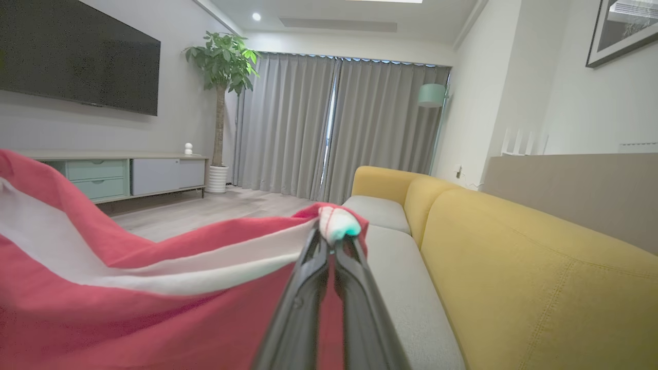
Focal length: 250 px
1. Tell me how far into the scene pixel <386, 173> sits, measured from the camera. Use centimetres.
272.0 cm
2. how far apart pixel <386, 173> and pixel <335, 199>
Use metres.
1.126 m
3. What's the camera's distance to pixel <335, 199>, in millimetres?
3685 mm
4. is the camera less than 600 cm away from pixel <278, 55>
Yes
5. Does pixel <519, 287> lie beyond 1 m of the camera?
No
